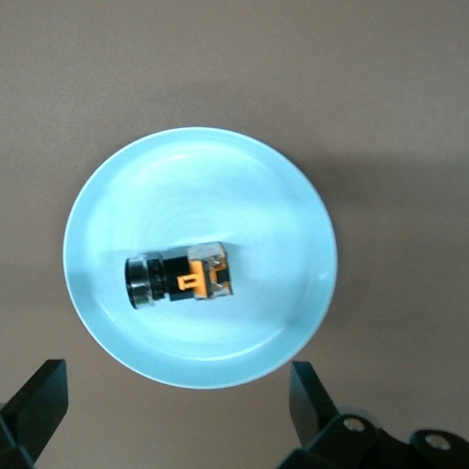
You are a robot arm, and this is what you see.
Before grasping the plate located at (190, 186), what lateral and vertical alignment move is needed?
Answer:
Right: 0.2 centimeters, then up: 8.9 centimeters
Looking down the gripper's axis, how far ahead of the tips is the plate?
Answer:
10.4 centimeters
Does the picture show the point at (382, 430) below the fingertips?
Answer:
Yes
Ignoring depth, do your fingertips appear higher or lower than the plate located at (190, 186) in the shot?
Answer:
Lower
